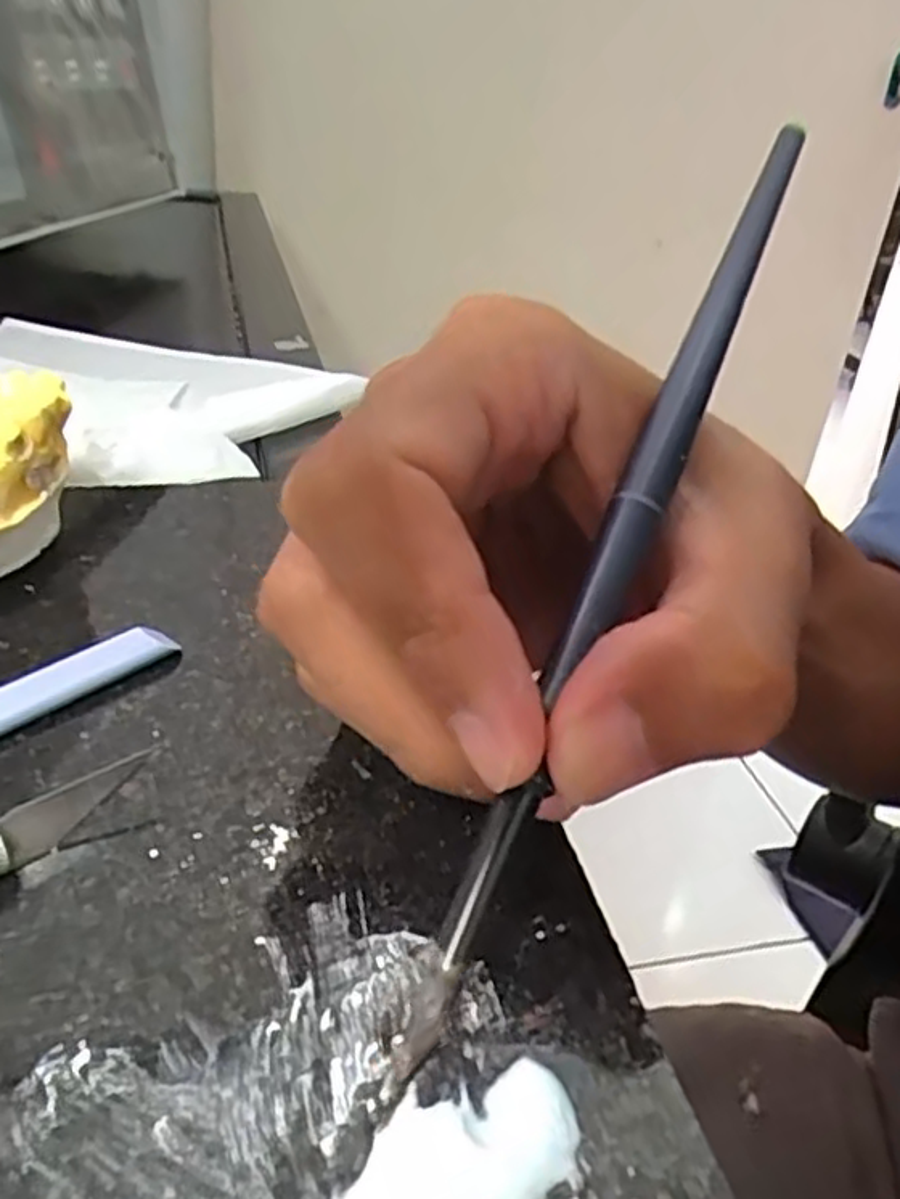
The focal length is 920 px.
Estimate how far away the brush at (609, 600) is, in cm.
13.9
